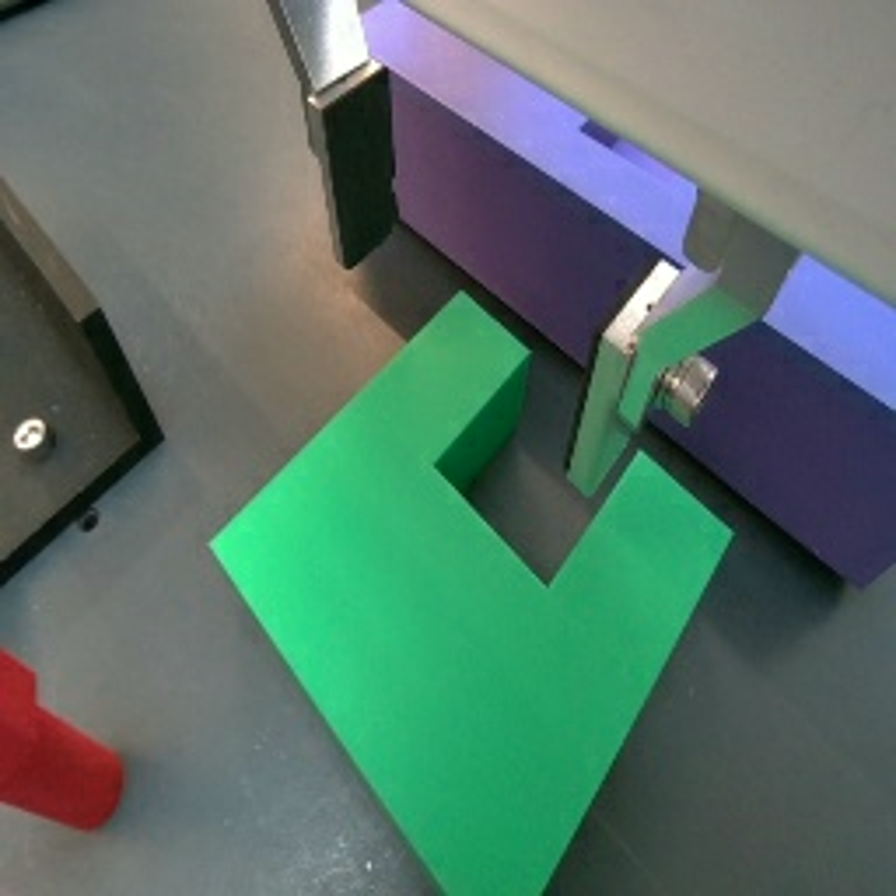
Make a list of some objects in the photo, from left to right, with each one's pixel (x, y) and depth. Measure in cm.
red plastic part: [54, 771], 11.7 cm
black plate: [61, 362], 19.9 cm
green notched block: [488, 705], 12.6 cm
purple block: [551, 211], 18.0 cm

